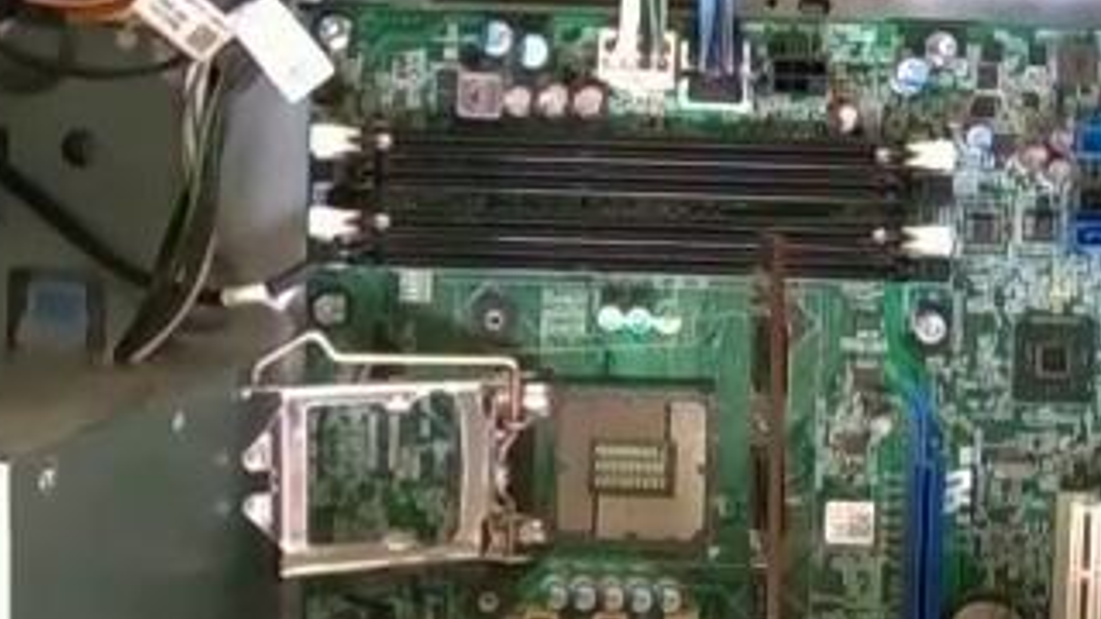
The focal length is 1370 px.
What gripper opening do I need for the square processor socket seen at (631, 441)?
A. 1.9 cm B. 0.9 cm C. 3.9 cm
C
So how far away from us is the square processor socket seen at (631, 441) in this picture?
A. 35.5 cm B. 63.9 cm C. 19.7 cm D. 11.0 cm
A
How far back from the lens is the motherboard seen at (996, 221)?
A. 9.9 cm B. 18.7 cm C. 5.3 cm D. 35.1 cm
D
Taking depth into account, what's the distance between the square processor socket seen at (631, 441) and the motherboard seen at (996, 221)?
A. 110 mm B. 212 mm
A
